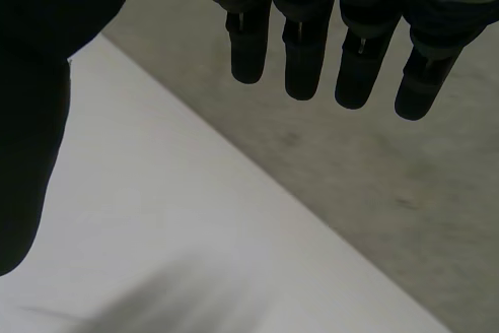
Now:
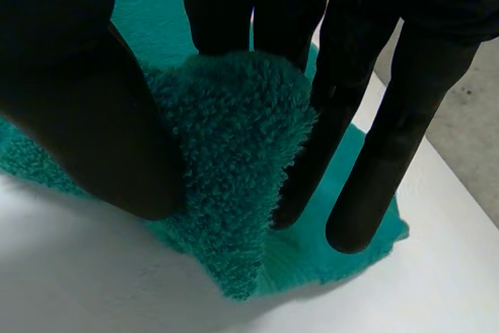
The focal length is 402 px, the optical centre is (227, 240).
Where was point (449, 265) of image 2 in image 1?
[299, 290]
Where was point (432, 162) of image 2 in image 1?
[279, 200]
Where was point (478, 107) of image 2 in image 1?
[303, 146]
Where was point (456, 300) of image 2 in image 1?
[307, 320]
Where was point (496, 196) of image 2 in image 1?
[337, 215]
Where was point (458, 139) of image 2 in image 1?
[297, 175]
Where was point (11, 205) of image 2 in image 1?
out of view
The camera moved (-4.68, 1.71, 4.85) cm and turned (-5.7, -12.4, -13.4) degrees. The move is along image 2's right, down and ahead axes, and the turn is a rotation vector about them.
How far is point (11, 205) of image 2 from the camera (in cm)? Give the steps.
Match in image 1: out of view, so can't triangulate
Depth by eye: about 15.0 cm
